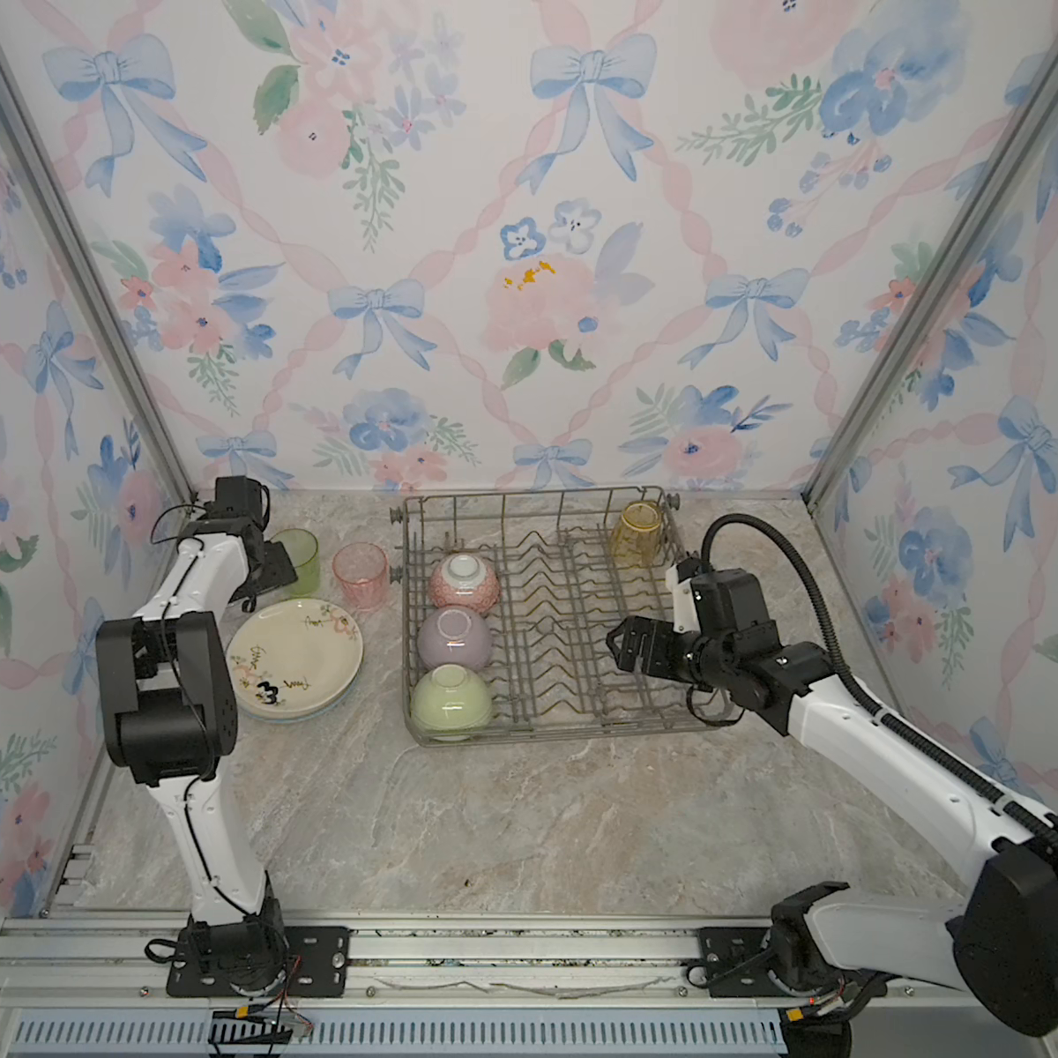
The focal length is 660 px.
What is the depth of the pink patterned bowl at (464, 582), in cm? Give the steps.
Endpoints: (430, 577), (497, 587)
True span ≈ 10.7 cm
Span in the image = √((497 - 430)² + (587 - 577)²) = 68 px
Depth = focal length · true span / span in the image = 660 · 10.7 / 68 = 103.9 cm
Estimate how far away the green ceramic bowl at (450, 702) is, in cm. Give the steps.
Endpoints: (450, 661), (450, 742)
True span ≈ 10.7 cm
Span in the image = 742 - 661 = 81 px
Depth = focal length · true span / span in the image = 660 · 10.7 / 81 = 87.2 cm
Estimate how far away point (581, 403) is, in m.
1.12
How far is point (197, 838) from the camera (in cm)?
58.9
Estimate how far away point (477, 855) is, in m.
0.83
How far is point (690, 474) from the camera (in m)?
1.24
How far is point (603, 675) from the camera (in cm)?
99.2
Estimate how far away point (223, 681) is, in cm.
55.7
